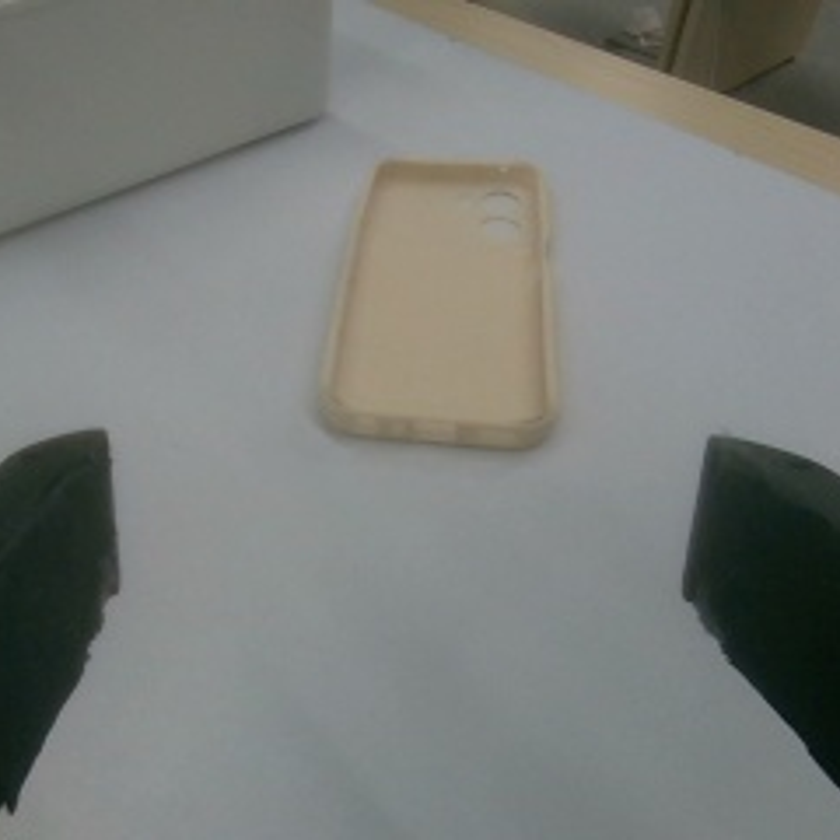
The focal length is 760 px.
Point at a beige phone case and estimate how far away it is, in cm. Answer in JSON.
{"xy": [439, 362], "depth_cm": 28.3}
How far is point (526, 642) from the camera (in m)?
0.209
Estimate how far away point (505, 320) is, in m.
0.297
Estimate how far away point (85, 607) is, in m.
0.086
